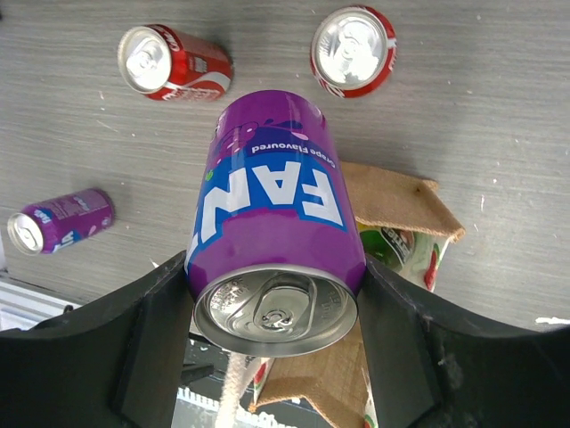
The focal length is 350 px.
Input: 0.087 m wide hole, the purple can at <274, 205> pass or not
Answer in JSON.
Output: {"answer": true}
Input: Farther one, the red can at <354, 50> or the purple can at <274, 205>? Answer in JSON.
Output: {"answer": "red can"}
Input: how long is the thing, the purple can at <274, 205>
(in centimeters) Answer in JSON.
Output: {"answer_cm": 11.9}
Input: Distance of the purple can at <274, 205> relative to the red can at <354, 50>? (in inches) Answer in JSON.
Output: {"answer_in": 7.4}
